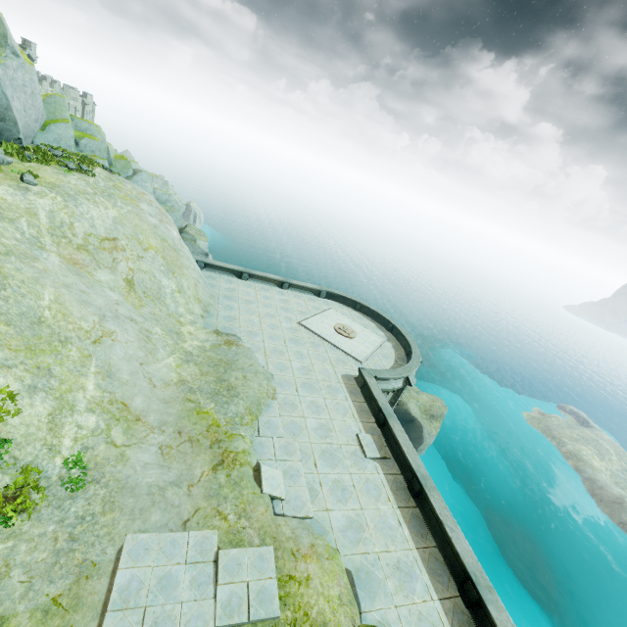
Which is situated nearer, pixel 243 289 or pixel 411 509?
pixel 411 509

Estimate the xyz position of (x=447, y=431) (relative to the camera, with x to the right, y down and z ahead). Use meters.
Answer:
(17.01, 15.02, 39.88)

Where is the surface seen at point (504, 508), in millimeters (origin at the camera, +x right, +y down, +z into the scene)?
(20780, 21314, 34188)

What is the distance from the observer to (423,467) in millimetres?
14023

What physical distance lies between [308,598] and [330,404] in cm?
889

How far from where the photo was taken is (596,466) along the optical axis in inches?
1523

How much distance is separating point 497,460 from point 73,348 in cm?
4341

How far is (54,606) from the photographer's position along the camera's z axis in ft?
22.6

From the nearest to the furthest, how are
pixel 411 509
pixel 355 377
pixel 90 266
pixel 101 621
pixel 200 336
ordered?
pixel 101 621 < pixel 411 509 < pixel 90 266 < pixel 200 336 < pixel 355 377

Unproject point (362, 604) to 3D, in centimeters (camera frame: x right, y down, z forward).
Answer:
(149, 880, 946)

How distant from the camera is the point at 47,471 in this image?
350 inches

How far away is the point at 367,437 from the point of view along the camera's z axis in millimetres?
15539

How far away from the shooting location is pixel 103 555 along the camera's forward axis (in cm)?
791

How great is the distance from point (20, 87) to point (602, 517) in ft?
194

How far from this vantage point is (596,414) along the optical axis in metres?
75.4

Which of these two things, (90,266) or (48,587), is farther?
(90,266)

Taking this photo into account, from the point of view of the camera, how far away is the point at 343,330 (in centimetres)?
2466

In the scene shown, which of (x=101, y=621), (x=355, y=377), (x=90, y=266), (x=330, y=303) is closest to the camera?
(x=101, y=621)

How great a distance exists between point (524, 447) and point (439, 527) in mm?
38716

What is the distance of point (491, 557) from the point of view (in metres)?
26.4

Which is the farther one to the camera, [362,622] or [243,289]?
[243,289]

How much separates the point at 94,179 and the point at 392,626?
2531cm

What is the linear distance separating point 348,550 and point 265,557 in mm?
3286
